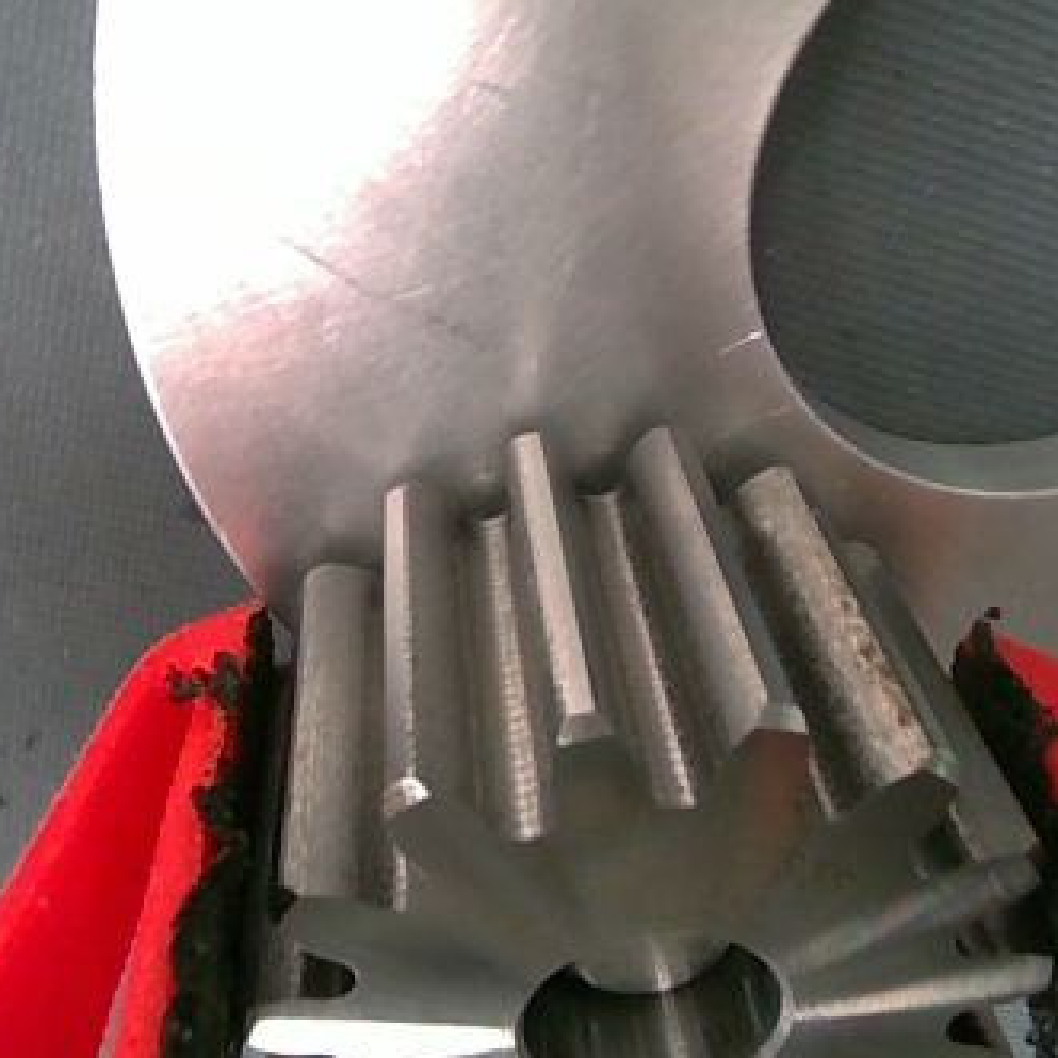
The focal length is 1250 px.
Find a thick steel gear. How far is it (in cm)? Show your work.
Pixel: (653, 832)
Edge pixels: (290, 772), (1000, 776)
Span in pixels = √((1000 - 290)² + (776 - 772)²) = 710 px
Real span ≈ 4.3 cm
Distance from the camera = focal length × real span / span in pixels = 1250 × 4.3 / 710 = 7.6 cm
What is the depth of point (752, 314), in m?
0.091
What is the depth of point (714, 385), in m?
0.093
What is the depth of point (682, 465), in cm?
8.9
